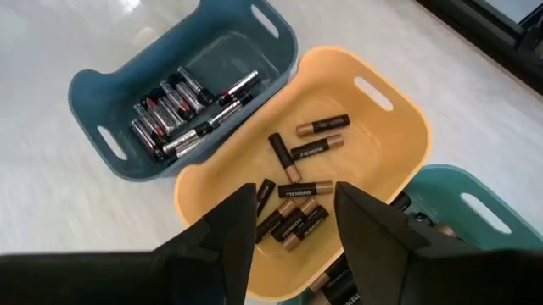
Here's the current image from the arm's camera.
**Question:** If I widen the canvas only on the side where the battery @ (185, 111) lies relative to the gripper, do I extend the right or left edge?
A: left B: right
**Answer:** A

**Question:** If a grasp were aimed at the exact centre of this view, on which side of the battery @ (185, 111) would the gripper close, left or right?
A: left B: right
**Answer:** B

